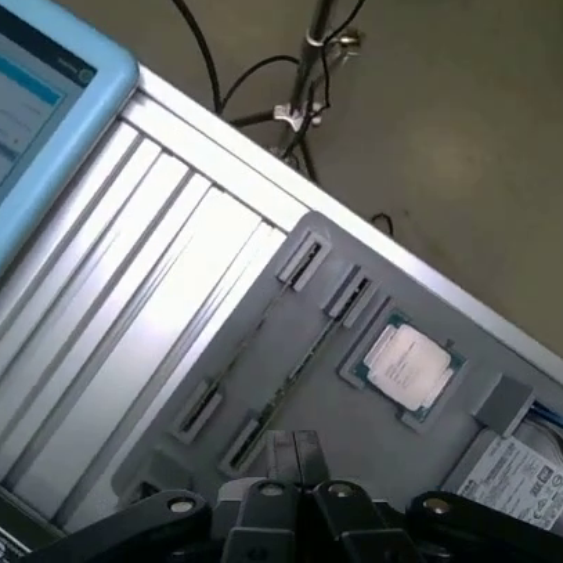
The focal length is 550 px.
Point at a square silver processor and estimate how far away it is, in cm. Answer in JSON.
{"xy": [404, 365], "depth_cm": 32.8}
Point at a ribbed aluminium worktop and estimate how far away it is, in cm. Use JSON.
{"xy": [154, 246], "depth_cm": 35.1}
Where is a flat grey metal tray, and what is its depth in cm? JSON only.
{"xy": [354, 433], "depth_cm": 33.8}
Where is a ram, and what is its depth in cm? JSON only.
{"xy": [296, 371], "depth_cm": 33.0}
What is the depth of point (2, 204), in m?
0.31
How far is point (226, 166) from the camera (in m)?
0.35
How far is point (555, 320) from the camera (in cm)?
120.4
